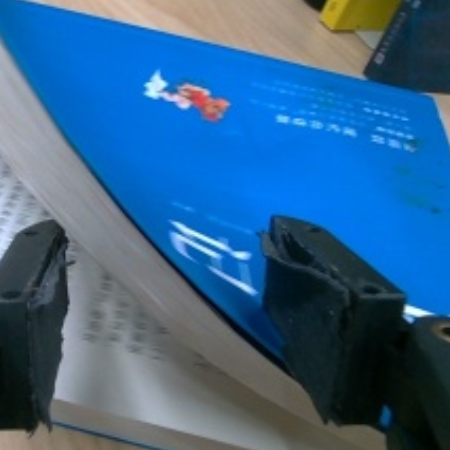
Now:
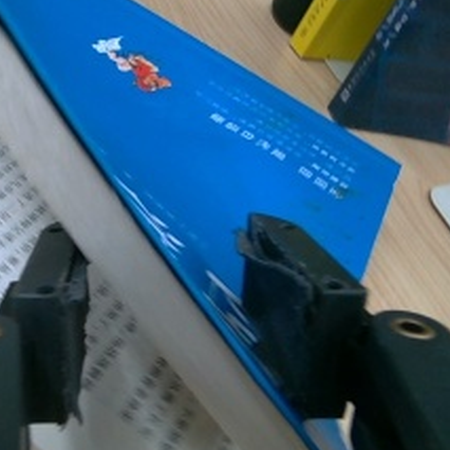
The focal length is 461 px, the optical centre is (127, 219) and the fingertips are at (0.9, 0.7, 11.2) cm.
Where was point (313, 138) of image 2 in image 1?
[361, 101]
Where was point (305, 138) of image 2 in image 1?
[356, 105]
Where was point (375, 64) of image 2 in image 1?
[406, 25]
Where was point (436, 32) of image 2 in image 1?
out of view
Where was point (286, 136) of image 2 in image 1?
[341, 110]
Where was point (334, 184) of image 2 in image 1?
[404, 140]
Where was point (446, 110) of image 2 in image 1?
out of view
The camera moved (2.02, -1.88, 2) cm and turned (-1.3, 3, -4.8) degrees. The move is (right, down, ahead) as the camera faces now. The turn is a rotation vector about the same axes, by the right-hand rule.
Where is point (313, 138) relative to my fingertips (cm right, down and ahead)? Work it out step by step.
In image 1: (361, 101)
Lens distortion: small
With the camera's turn undone = (361, 101) rotated by (1.3, -3, 4.8) degrees = (342, 112)
Disparity in x = 342 − 313 = 29 px
Pixels from centre = 342 − 127 = 215 px
Depth = (focal length × move right − pixels from centre × move ahead) / disparity = (461 × 2.02 − 215 × 2) / 29 = (931.22 − 430) / 29 = 501.22 / 29 = 17.3 cm
Right of the camera = (x − centre x) × depth / focal length = (313 − 127) × 17.3 / 461 = 7.0 cm
Down from the camera = (y − centre y) × depth / focal length = (138 − 219) × 17.3 / 461 = -3.0 cm
From the fingertips = (right, down, depth) − fingertips = (7.0, -3.0, 17.3) − (0.9, 0.7, 11.2) = (6.1, -3.7, 6.1) cm
Between the fingers? no
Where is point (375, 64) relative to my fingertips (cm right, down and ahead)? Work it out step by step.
In image 1: (406, 25)
Lens distortion: small
With the camera's turn undone = (406, 25) rotated by (1.3, -3, 4.8) degrees = (392, 41)
Disparity in y = 41 − 64 = -23 px
Pixels from centre = 41 − 219 = -178 px
Depth = (focal length × move down − pixels from centre × move ahead) / disparity = (461 × (-1.88) − (-178) × 2) / (-23) = (-866.68 − (-356)) / (-23) = -510.68 / (-23) = 22.2 cm
Right of the camera = (x − centre x) × depth / focal length = (375 − 127) × 22.2 / 461 = 11.9 cm
Down from the camera = (y − centre y) × depth / focal length = (64 − 219) × 22.2 / 461 = -7.5 cm
From the fingertips = (right, down, depth) − fingertips = (11.9, -7.5, 22.2) − (0.9, 0.7, 11.2) = (11.0, -8.2, 11.0) cm
Between the fingers? no
